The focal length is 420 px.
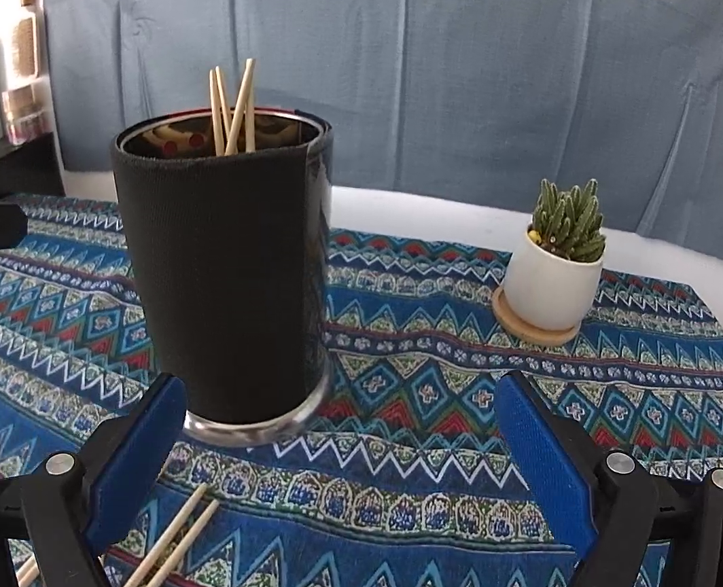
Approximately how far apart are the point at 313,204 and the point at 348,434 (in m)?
0.135

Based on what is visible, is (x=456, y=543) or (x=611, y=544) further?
(x=456, y=543)

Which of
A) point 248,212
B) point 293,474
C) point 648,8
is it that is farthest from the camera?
point 648,8

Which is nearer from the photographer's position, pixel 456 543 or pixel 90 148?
pixel 456 543

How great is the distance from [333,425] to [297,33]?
416 mm

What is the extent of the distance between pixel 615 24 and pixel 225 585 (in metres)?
0.583

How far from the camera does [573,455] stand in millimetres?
77

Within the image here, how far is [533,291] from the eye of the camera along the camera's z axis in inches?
11.81

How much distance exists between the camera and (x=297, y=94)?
17.89 inches

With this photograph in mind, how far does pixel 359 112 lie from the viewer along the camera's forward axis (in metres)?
0.456

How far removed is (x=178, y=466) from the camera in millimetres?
204

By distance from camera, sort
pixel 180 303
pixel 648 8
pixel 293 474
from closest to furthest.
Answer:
pixel 180 303
pixel 293 474
pixel 648 8

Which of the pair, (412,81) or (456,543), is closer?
(456,543)

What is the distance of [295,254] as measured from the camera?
177 mm

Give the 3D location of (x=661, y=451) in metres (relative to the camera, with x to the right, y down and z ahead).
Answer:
(0.211, 0.114, 0.222)

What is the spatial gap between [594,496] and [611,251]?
0.524 m

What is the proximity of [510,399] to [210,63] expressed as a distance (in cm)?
51.6

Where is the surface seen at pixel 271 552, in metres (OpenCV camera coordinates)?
(-0.041, 0.126, 0.171)

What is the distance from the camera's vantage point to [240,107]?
206 millimetres

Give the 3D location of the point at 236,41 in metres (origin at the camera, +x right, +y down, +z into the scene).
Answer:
(-0.149, -0.304, 0.424)

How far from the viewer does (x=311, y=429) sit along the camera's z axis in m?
0.238

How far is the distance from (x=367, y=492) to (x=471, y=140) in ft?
1.295

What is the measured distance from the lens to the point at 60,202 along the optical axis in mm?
459
